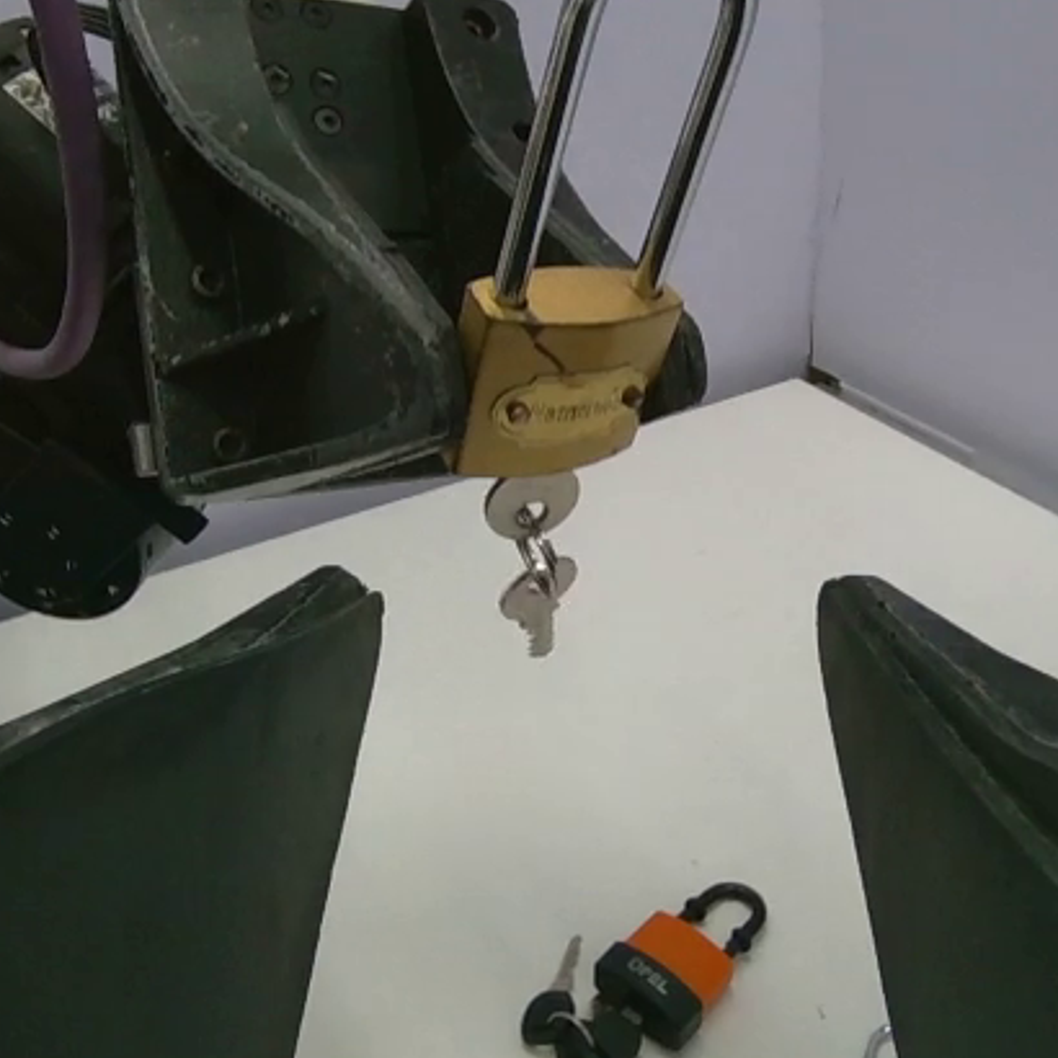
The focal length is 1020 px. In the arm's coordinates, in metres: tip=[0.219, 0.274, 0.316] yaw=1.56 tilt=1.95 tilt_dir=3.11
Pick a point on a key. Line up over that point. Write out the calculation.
Key: at (548, 1018)
Where the gripper would land: (595, 596)
Offset right in the picture ≈ -0.039 m
Offset up in the picture ≈ 0.133 m, ignoring height (the point only appears below the landing spot because of the viewpoint)
Picture right, in the arm's axes = (cos(yaw), sin(yaw)) = (cos(1.56), sin(1.56)) = (0.011, 1.000)
Picture up, in the arm's axes = (-sin(yaw), cos(yaw)) = (-1.000, 0.011)
Move = offset right * picture right + offset up * picture up = -0.039 * (0.011, 1.000) + 0.133 * (-1.000, 0.011) = (-0.133, -0.038) m
New position = tip + move = (0.219, 0.274) + (-0.133, -0.038) = (0.086, 0.236) m
Distance to move = sqrt((-0.133)^2 + (-0.038)^2) = 0.138 m
Already lined up (within 0.02 m)? 0.138 >= 0.02, so no
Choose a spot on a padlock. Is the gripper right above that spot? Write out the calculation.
Padlock: at (667, 974)
Where the gripper would land: (595, 596)
Offset right in the picture ≈ 0.009 m
Offset up in the picture ≈ 0.141 m, ignoring height (the point only appears below the landing spot because of the viewpoint)
Picture right, in the arm's axes = (cos(yaw), sin(yaw)) = (cos(1.56), sin(1.56)) = (0.011, 1.000)
Picture up, in the arm's axes = (-sin(yaw), cos(yaw)) = (-1.000, 0.011)
Move = offset right * picture right + offset up * picture up = 0.009 * (0.011, 1.000) + 0.141 * (-1.000, 0.011) = (-0.141, 0.011) m
New position = tip + move = (0.219, 0.274) + (-0.141, 0.011) = (0.078, 0.285) m
Distance to move = sqrt((-0.141)^2 + 0.011^2) = 0.141 m
Lined up (within 0.02 m)? 0.141 >= 0.02, so no
